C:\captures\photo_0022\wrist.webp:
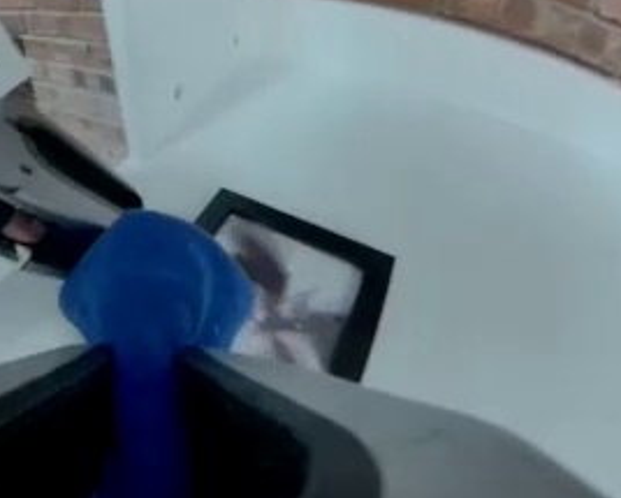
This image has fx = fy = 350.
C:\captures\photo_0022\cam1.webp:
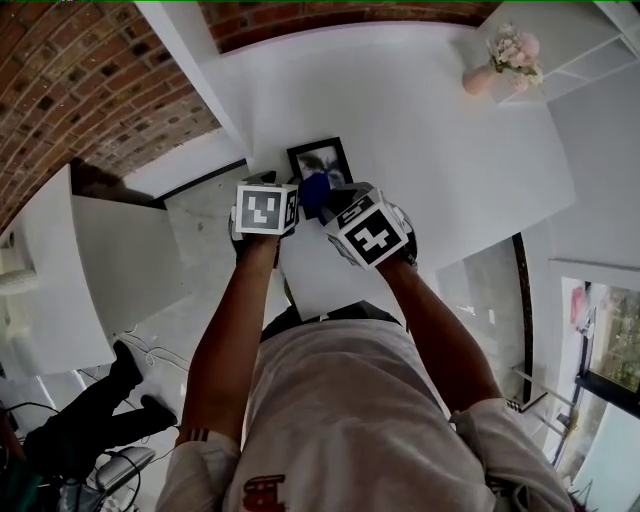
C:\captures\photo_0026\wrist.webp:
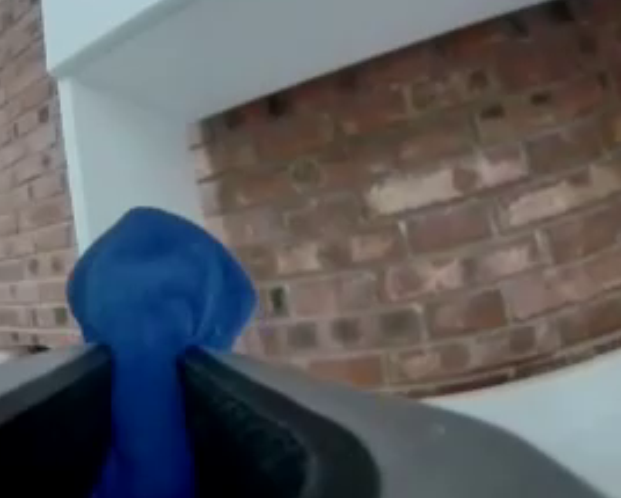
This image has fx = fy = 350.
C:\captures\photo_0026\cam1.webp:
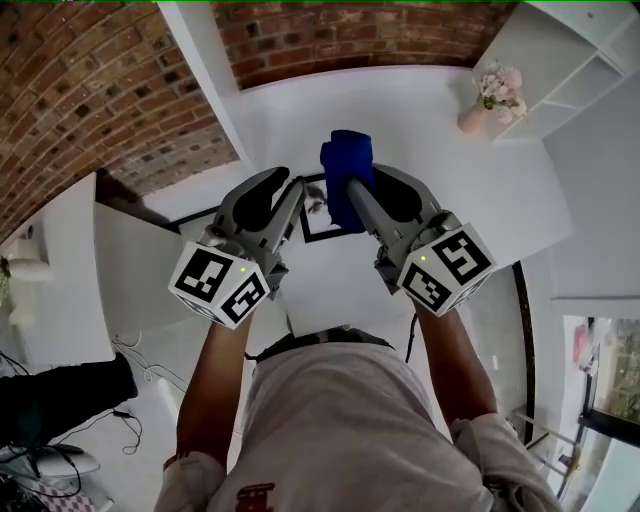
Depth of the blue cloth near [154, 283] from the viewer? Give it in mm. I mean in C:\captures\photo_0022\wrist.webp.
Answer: Roughly 106 millimeters from the viewpoint.
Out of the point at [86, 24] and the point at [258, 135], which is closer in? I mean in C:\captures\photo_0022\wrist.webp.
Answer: The point at [258, 135] is the nearer one.
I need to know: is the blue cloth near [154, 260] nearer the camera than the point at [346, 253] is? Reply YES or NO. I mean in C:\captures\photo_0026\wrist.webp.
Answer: YES
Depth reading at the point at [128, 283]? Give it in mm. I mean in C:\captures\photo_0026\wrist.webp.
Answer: 101 millimeters or so.
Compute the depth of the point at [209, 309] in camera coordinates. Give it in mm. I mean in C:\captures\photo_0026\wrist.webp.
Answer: I'd estimate 117 millimeters.
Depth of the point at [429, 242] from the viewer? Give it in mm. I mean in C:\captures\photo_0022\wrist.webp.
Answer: Roughly 249 millimeters.
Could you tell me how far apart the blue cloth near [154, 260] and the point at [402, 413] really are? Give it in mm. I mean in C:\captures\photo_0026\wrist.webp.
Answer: Roughly 81 millimeters in a straight line.
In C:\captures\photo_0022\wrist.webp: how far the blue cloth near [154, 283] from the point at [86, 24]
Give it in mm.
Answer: Best guess: 623 millimeters.
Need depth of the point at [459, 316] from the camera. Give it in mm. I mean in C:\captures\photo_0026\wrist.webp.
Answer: I'd estimate 521 millimeters.
